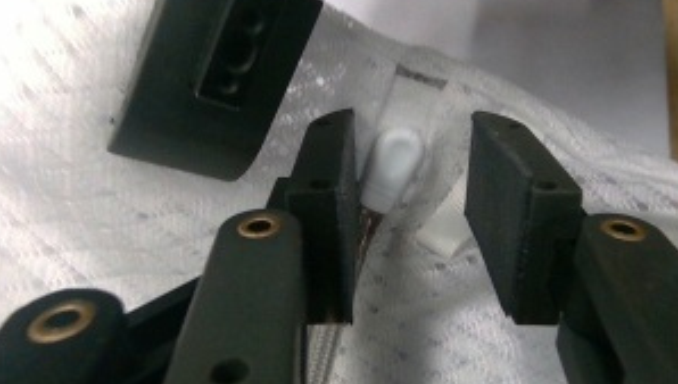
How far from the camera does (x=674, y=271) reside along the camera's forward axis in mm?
62

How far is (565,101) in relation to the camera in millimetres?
136

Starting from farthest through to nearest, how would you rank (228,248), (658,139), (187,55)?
(658,139) → (187,55) → (228,248)

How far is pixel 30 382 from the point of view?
0.049 m

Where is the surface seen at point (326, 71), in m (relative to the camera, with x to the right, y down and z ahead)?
(-0.003, -0.033, 0.136)

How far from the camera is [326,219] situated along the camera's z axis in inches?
2.93

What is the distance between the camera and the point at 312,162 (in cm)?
8.5

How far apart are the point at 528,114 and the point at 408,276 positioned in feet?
0.165

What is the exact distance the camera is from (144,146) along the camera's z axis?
10.0 centimetres

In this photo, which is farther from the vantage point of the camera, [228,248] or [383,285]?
[383,285]

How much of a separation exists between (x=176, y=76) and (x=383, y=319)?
71 mm

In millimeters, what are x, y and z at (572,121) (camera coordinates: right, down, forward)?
(58, -18, 118)

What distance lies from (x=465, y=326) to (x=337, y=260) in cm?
5.2

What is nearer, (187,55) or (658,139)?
(187,55)

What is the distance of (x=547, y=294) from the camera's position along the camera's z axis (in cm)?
8.0

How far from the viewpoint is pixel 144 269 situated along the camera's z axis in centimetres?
13.2

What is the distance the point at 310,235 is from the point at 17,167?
0.108 metres
